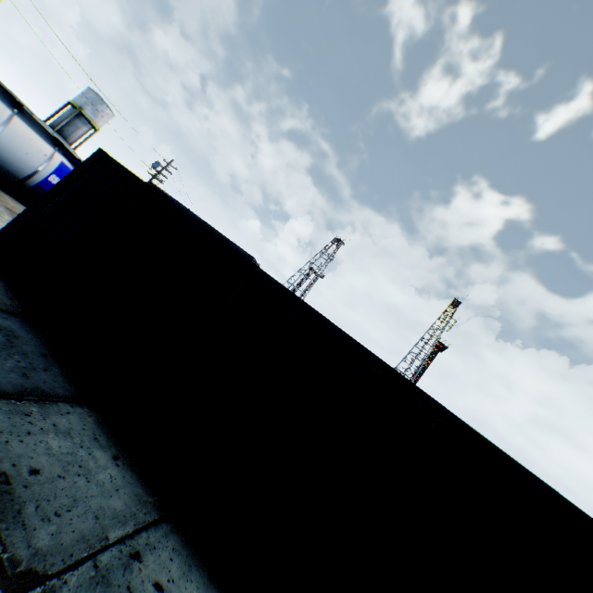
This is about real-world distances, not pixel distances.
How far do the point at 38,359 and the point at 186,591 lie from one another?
3.45 metres

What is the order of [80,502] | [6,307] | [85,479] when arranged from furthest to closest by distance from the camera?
[6,307] > [85,479] > [80,502]

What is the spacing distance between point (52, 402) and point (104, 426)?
2.27 ft

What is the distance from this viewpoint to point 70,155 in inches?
502

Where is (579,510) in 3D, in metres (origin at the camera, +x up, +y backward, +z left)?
(-2.14, -2.96, -2.83)

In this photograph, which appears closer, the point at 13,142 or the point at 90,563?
the point at 90,563

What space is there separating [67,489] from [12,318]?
10.3 ft

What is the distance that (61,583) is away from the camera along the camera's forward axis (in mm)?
2104

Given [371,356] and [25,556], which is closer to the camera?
[25,556]

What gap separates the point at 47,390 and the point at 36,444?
39.3 inches

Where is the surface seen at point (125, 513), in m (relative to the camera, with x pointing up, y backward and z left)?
(-2.20, -3.01, 1.73)

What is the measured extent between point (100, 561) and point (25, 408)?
1.82 metres

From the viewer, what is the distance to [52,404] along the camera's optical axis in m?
3.56

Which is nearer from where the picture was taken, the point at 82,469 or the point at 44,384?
the point at 82,469

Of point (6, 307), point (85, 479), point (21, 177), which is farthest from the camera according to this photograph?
point (21, 177)

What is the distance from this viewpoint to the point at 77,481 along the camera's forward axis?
9.55 feet

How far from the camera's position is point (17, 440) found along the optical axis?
2799 millimetres

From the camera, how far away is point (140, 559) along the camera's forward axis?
8.88 ft

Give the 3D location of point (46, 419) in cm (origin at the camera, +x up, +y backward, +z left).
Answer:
(-136, -329, 277)

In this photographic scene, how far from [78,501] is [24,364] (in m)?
2.08

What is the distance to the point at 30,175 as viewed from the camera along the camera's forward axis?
11672mm

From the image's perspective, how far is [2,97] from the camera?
400 inches

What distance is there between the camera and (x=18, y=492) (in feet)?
7.89
